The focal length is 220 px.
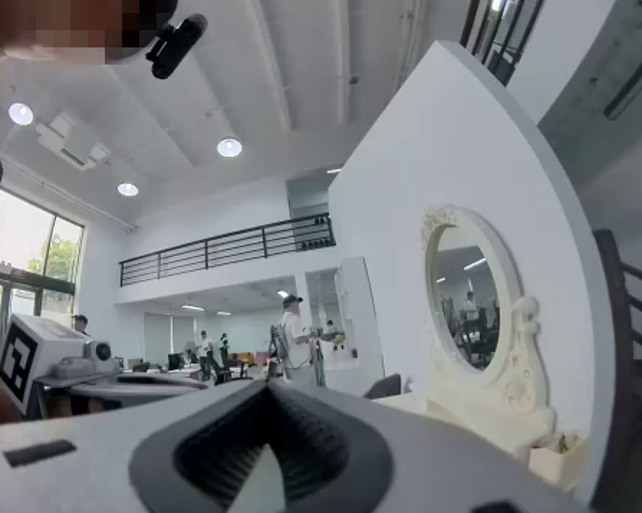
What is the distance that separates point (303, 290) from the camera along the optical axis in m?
4.539

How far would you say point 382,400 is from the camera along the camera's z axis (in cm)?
109.3

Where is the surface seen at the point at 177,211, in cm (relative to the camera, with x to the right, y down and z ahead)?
(-409.7, -138.9, 539.7)

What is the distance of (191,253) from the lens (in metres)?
4.927

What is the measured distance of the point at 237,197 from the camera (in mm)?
5441

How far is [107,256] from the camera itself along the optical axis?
438.4 cm

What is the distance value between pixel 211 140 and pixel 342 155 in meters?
3.346

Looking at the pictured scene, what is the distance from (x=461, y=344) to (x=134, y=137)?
652.1 cm

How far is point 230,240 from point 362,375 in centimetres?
427.1

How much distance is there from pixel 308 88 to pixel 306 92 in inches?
4.32

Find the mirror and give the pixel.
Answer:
(471, 296)

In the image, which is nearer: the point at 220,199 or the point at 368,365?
the point at 368,365

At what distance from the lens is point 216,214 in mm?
5278

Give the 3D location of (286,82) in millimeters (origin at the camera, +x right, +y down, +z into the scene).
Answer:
(-579, -3815, 4086)

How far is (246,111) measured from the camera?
14.476ft

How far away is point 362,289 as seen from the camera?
2.389 m

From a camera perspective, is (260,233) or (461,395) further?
(260,233)

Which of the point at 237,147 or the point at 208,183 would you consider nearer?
the point at 237,147
